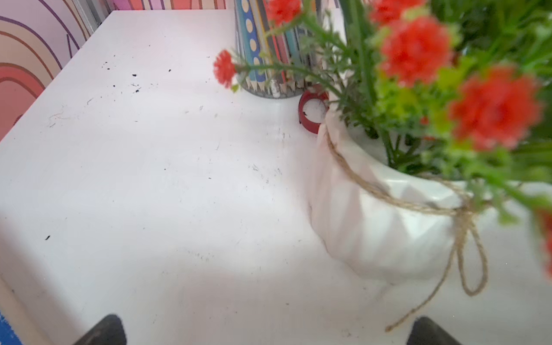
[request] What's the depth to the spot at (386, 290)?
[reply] Roughly 16.5 cm.
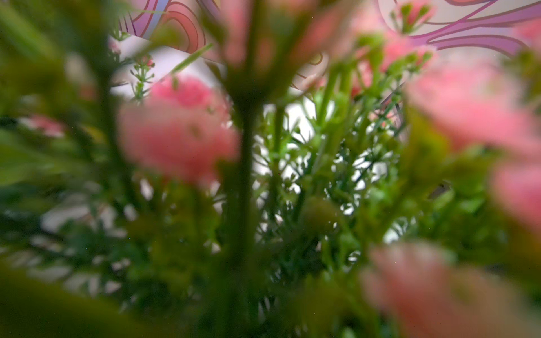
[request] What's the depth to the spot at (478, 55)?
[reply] Roughly 31.2 cm.
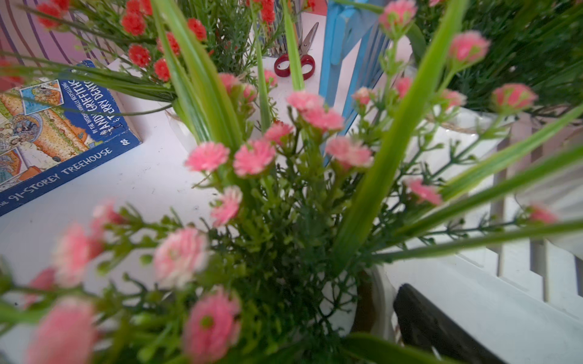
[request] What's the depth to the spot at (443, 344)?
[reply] Roughly 6.5 cm.
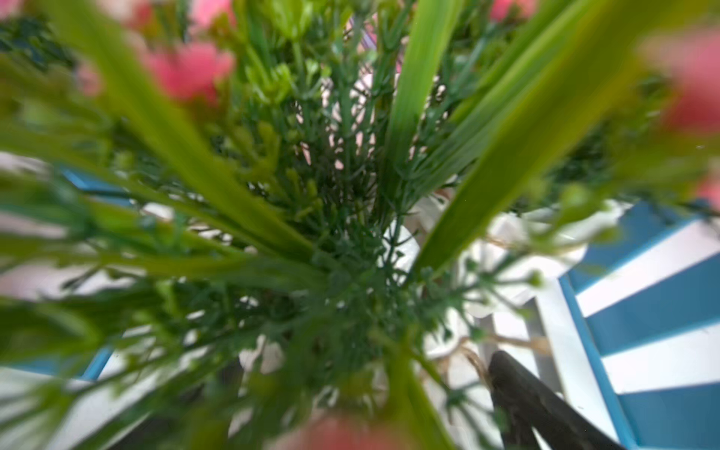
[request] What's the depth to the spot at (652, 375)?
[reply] Roughly 12.3 cm.
